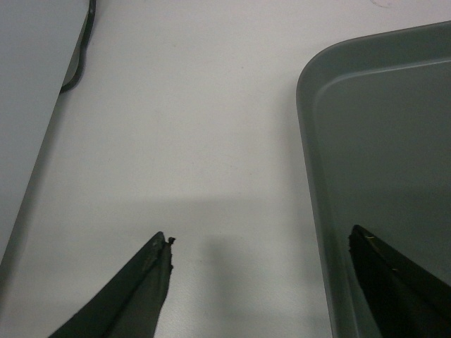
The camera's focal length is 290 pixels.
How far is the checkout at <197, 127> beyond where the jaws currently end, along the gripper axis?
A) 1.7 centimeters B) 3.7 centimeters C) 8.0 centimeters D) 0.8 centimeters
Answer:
C
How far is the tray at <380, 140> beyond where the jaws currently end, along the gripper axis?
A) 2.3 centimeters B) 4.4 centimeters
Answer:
B
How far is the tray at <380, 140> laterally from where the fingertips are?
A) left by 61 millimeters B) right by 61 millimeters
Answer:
B
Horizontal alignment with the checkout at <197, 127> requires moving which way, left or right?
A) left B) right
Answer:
A
